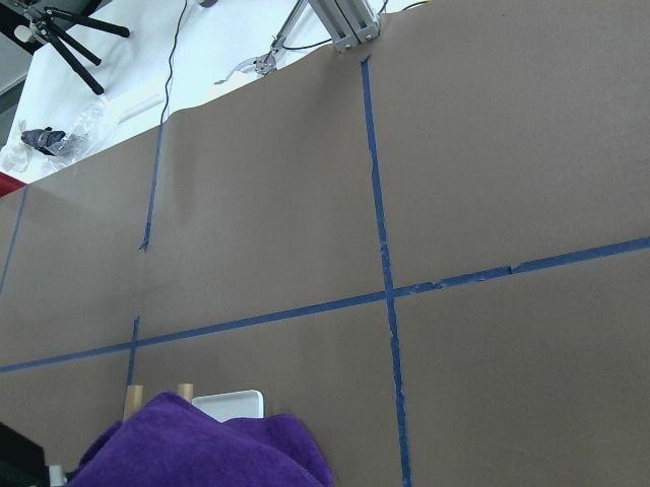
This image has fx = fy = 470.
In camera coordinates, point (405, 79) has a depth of 0.62 m.
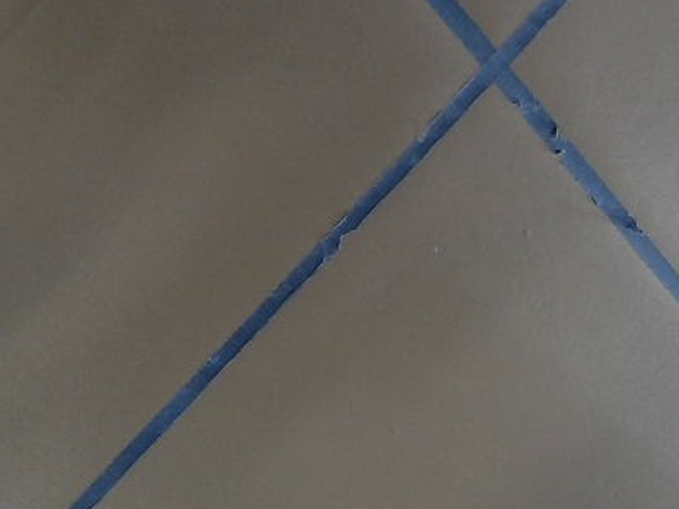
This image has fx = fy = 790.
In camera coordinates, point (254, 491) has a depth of 0.41 m.
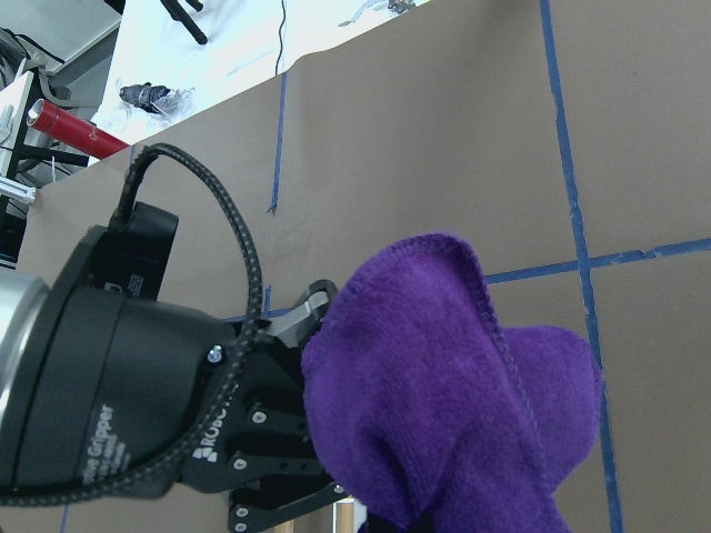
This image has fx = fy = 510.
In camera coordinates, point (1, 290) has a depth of 0.18 m.
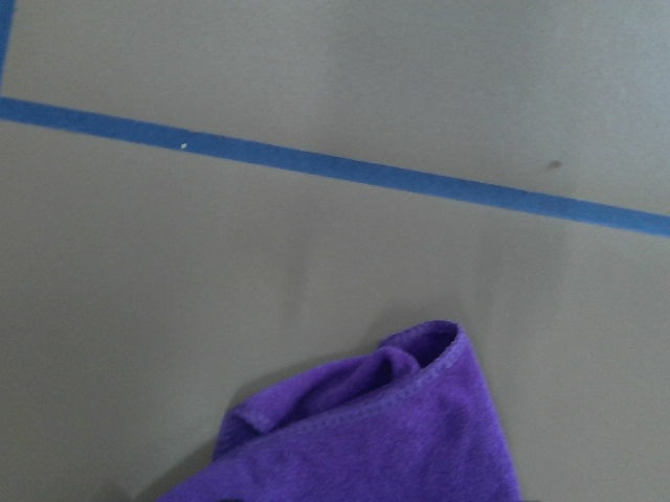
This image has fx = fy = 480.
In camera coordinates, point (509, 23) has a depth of 0.23 m.
